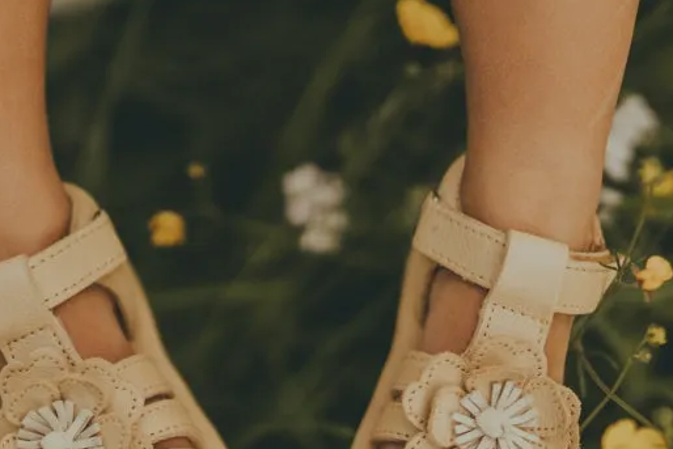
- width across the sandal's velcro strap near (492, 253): 2.0 cm
